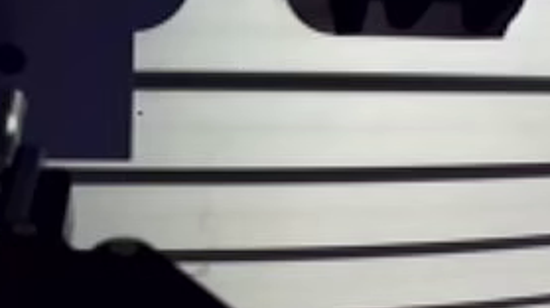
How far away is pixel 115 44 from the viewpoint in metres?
0.215

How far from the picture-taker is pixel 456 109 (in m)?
0.340

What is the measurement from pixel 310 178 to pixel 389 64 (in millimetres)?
68

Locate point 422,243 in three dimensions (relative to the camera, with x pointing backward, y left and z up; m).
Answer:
(-0.396, -0.079, -0.048)

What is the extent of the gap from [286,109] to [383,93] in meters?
0.043

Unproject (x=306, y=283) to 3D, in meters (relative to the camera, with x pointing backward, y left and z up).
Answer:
(-0.392, -0.017, -0.067)

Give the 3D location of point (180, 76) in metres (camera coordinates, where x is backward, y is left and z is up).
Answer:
(-0.312, 0.039, 0.032)

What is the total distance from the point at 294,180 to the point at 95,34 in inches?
6.24

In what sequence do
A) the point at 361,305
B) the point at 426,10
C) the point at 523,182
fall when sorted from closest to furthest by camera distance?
the point at 426,10, the point at 523,182, the point at 361,305

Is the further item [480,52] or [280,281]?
[280,281]

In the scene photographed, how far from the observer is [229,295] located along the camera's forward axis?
1.278ft

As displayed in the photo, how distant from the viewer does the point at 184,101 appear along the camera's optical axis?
0.314m

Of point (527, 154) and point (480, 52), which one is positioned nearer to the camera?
point (480, 52)

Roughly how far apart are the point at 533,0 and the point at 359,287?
6.89 inches

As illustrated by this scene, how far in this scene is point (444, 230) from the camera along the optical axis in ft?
1.268

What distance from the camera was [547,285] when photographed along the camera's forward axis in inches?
17.03

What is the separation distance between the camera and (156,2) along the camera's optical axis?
0.894ft

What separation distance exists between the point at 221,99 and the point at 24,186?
17.0 centimetres

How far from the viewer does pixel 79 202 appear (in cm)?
33.7

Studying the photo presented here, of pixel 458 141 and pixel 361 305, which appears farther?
pixel 361 305

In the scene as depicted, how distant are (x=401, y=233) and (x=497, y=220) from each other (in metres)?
0.055

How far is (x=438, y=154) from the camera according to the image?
1.162ft

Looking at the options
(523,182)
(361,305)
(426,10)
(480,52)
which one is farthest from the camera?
(361,305)
